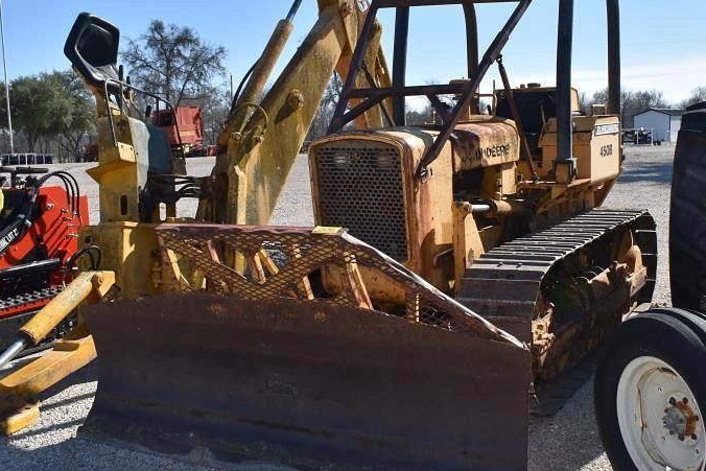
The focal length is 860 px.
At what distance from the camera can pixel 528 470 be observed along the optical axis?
429 cm

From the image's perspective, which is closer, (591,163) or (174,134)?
(591,163)

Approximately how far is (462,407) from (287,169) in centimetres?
319

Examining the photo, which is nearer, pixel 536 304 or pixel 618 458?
pixel 618 458

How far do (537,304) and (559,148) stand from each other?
3.80 feet

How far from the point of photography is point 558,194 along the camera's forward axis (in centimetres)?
573

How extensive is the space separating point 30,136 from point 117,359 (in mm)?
53211

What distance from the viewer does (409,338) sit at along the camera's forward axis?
391cm

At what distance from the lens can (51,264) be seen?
24.9 feet

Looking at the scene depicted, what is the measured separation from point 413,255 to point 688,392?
181cm

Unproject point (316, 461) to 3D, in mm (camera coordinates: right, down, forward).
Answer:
(-171, 1078, 4105)

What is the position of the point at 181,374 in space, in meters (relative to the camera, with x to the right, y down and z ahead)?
(-0.91, 0.74, 4.59)

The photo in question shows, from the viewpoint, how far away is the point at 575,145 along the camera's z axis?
6.27m

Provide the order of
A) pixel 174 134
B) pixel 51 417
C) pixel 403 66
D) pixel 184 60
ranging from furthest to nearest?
pixel 184 60 → pixel 174 134 → pixel 403 66 → pixel 51 417

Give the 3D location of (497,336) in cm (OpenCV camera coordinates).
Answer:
(63, 44, 368)

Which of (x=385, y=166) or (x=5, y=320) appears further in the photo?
(x=5, y=320)

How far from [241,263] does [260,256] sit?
162cm

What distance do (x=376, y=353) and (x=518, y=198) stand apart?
2.30 metres

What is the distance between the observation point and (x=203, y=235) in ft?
14.0

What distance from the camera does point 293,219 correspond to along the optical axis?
51.8 ft

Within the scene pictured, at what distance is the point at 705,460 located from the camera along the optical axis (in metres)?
3.40

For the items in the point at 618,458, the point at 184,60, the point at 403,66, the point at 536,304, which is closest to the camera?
the point at 618,458

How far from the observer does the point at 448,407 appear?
3.89 m
